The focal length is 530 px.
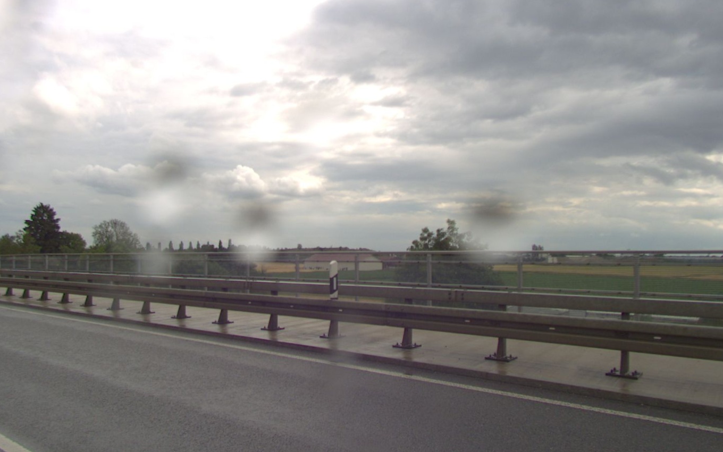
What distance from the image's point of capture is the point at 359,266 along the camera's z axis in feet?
39.4

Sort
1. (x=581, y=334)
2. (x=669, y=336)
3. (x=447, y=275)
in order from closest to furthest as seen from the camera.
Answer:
1. (x=669, y=336)
2. (x=581, y=334)
3. (x=447, y=275)

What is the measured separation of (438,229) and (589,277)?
109 feet

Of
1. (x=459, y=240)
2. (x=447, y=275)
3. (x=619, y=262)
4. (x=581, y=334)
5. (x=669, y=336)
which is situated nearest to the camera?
(x=669, y=336)

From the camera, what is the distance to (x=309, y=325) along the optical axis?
927cm

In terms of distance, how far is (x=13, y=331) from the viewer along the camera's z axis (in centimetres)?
912

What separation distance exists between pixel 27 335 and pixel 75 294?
13.7 feet

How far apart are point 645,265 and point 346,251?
226 inches

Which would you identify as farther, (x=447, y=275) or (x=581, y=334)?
(x=447, y=275)

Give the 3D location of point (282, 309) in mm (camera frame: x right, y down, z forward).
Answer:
(-1294, 1320, 8522)

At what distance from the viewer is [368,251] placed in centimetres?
1184

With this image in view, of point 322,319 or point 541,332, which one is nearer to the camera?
point 541,332

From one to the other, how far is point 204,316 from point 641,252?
26.2 ft

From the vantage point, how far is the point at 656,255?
8.81 metres

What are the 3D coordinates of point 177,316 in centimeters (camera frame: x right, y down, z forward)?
(-398, 189, 1105)

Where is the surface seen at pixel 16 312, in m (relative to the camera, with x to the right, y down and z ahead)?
(-8.57, 2.09, 12.21)

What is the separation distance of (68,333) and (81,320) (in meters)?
2.02

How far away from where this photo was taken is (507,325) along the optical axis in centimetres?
649

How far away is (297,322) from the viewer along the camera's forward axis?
10.0 m

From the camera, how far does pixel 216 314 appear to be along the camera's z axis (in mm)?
11343

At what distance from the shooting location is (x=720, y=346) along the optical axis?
534 cm

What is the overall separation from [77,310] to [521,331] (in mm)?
10202

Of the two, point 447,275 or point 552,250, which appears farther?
point 447,275
